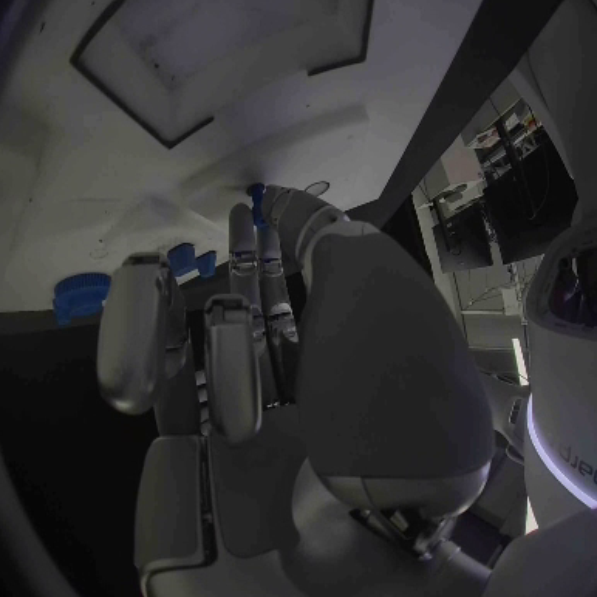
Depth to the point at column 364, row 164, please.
15.0cm.

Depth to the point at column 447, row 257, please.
137.8cm.

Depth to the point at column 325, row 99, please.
7.9cm.

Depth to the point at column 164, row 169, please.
8.3cm.

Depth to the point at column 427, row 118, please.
11.1cm.

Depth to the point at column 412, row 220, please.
119.1cm.

